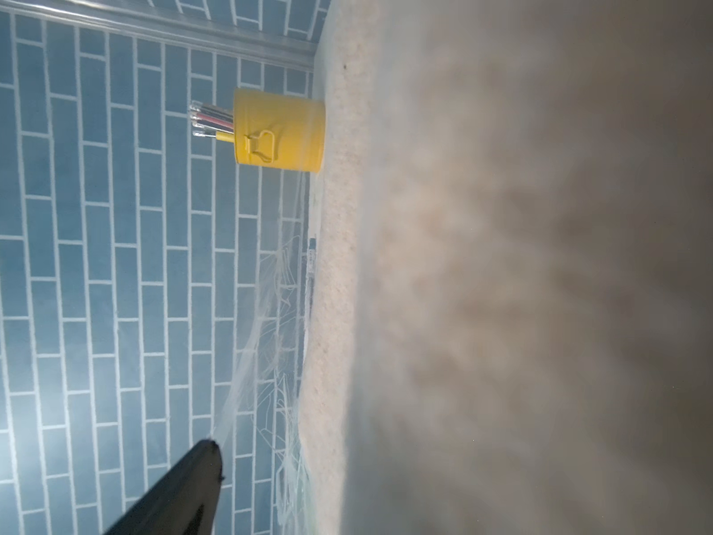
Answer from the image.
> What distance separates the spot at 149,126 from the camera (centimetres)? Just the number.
50.6
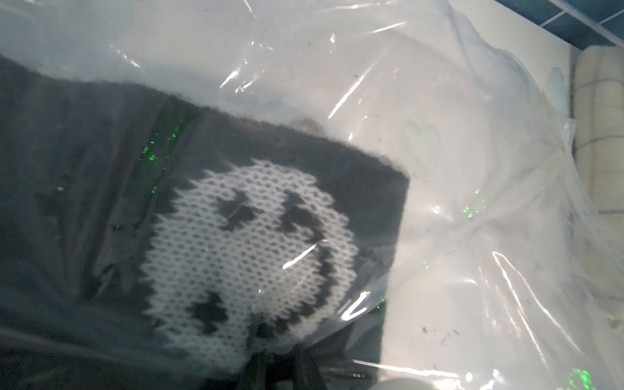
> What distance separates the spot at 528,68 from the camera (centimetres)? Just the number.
28.7
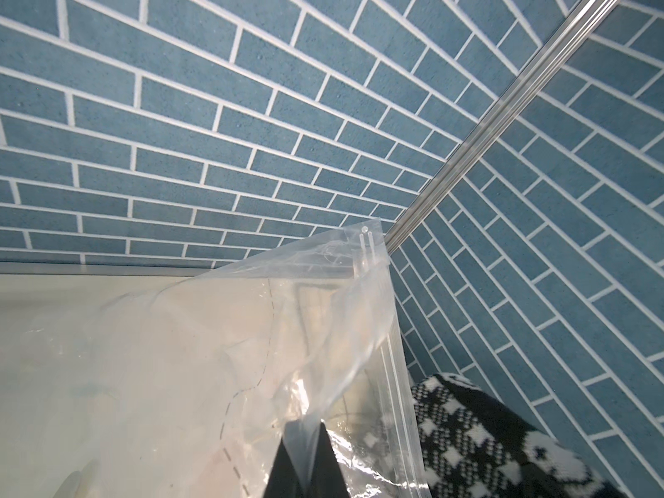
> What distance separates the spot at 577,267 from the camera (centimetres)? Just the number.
47.5
